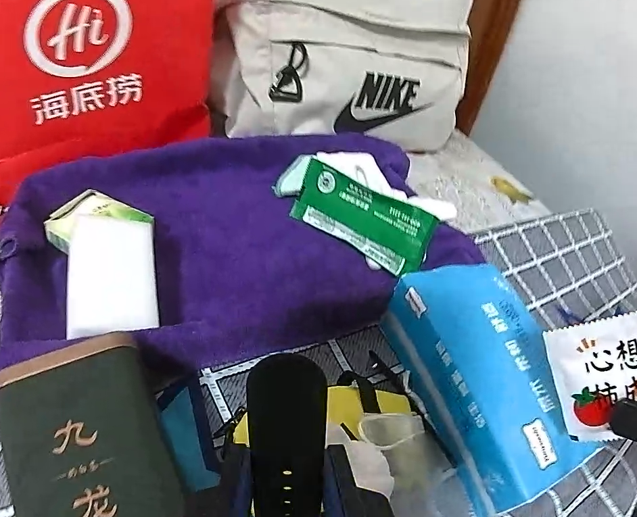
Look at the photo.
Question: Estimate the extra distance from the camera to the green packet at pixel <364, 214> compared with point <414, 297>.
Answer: I'd say 7 centimetres.

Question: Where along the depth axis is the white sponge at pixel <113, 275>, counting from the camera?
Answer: 22 centimetres, roughly.

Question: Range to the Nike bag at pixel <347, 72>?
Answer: 40 centimetres, roughly.

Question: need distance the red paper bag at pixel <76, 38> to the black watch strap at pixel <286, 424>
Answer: Roughly 33 centimetres in a straight line.

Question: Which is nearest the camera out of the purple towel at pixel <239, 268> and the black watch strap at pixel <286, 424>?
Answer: That's the black watch strap.

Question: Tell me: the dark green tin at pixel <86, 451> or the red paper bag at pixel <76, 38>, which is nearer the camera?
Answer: The dark green tin is nearer.

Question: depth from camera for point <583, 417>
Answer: 17 centimetres.

